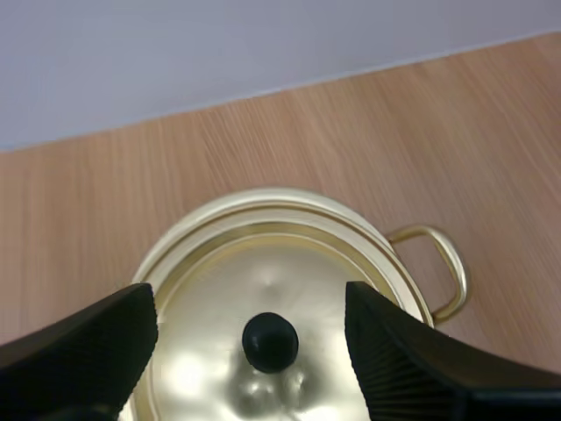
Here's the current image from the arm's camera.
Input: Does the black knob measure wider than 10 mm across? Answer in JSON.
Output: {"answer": true}
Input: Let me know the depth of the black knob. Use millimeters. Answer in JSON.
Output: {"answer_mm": 149}
